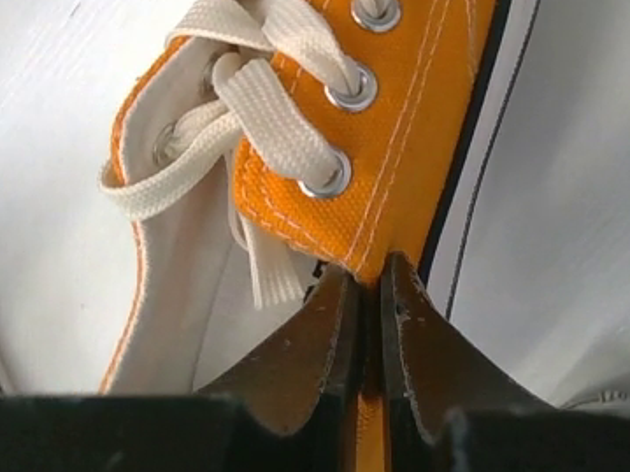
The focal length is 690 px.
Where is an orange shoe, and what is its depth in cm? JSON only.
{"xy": [341, 65], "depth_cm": 12.6}
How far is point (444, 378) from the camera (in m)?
0.08
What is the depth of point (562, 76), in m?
0.25
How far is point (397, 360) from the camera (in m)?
0.09
